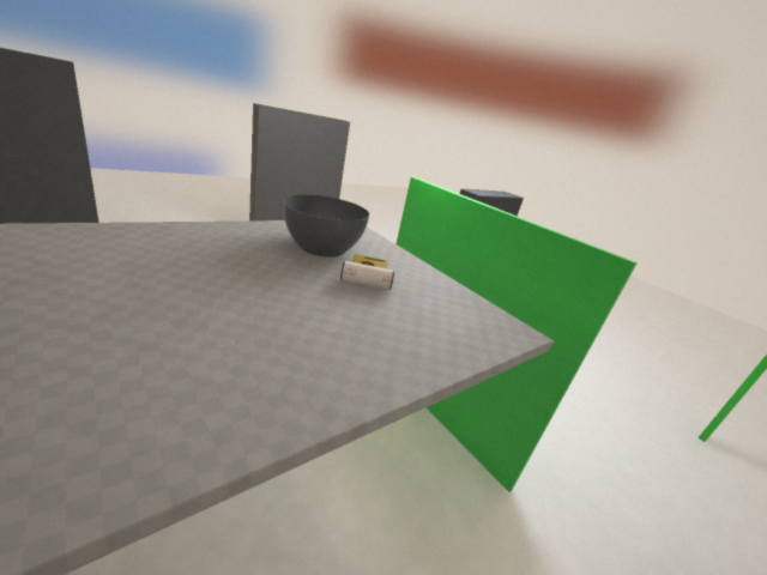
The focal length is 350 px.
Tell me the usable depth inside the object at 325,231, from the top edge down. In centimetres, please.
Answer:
12.9 cm
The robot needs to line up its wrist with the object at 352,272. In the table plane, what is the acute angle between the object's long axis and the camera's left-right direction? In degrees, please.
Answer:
3 deg
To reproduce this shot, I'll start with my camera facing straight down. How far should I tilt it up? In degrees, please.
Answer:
64 deg
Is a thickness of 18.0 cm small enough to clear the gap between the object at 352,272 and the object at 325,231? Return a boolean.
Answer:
False
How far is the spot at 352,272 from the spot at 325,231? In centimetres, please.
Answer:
15.2 cm
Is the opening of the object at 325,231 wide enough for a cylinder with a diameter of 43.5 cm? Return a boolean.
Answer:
False
